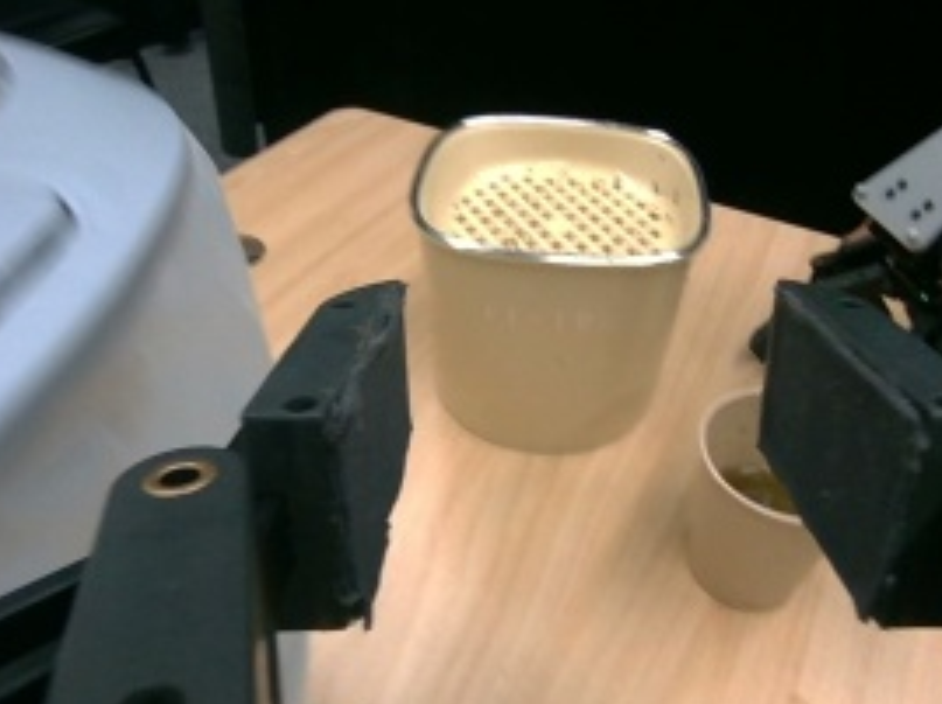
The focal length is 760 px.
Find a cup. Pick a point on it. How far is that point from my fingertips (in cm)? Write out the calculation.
Where the fingertips would meet: at (603, 374), depth ≈ 11.2 cm
Cup: at (751, 544), depth ≈ 30.8 cm
Forward = object depth − fingertip depth = 30.8 − 11.2 = 19.6 cm
Right of the fingertips ≈ 7.7 cm
Down from the fingertips ≈ 7.2 cm
Distance = √(forward² + right² + down²) = √(19.6² + 7.7² + 7.2²) = 22.3 cm
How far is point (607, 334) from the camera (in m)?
0.36
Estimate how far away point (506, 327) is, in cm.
35.6
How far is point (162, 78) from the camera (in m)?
2.28
